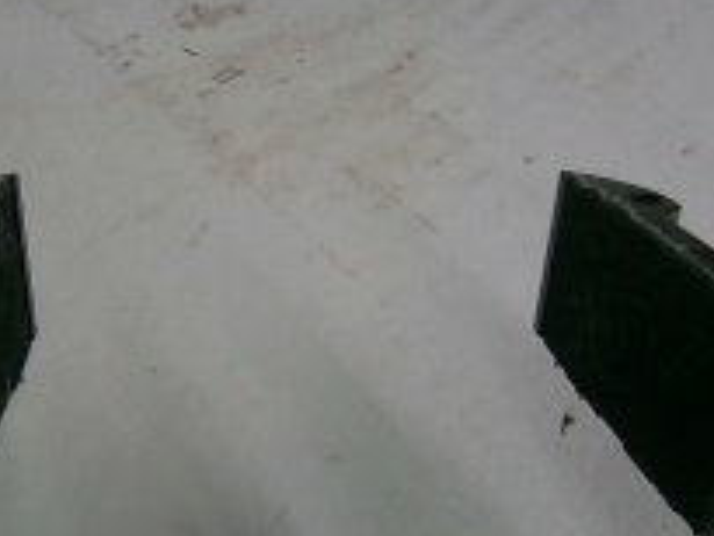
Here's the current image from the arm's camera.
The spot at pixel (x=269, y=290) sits 6 inches from the camera.
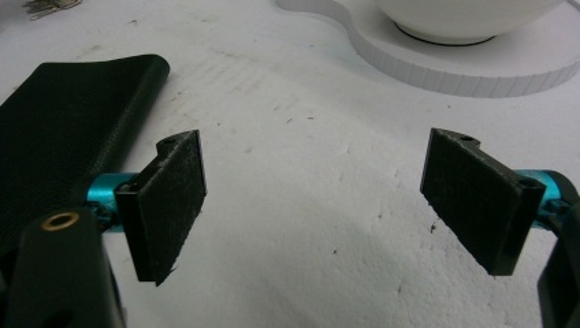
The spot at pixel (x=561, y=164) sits 6 inches from the camera.
